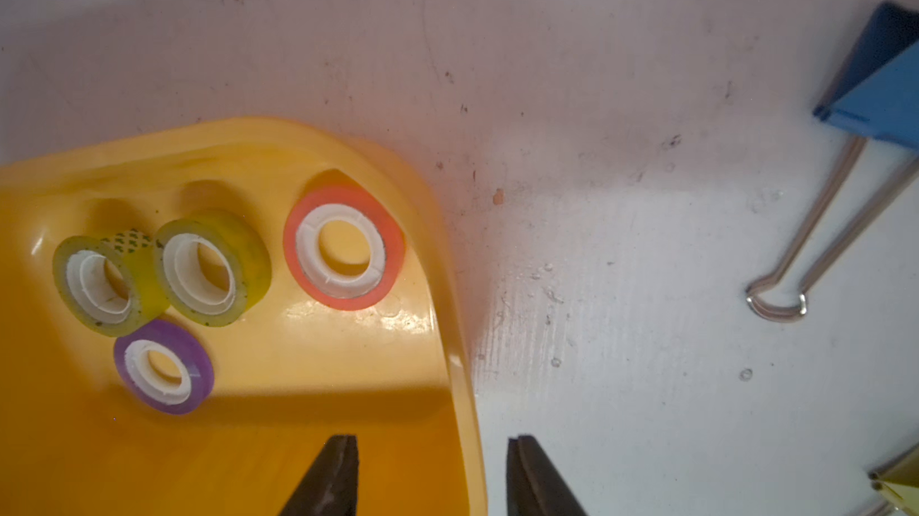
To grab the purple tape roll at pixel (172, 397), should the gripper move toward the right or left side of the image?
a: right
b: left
b
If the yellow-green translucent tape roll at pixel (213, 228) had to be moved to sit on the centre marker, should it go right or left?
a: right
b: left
a
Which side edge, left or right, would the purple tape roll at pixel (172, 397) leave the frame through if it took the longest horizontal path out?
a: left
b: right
b
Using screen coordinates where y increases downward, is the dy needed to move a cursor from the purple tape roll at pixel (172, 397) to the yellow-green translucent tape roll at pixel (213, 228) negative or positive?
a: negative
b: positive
a
